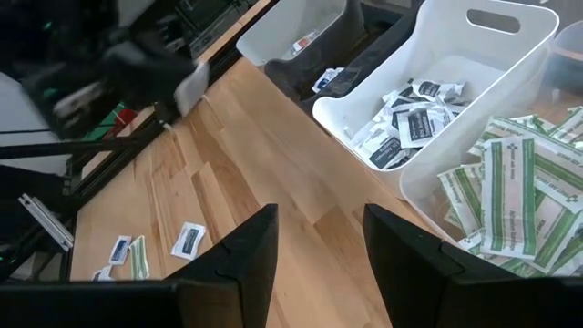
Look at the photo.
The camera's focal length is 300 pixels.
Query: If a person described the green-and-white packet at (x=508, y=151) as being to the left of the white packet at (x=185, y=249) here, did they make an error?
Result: yes
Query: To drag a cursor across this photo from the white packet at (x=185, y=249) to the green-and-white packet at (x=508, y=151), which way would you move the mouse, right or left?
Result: right
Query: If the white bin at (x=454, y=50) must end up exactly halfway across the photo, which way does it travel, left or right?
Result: left
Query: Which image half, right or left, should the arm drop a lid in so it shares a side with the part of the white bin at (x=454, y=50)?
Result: right
